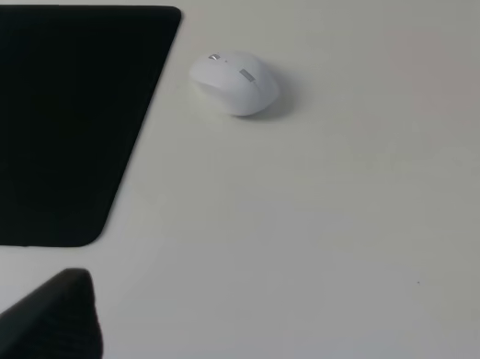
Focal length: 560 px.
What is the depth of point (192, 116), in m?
0.512
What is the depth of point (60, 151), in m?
0.487
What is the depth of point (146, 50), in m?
0.572
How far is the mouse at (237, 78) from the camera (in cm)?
52.5
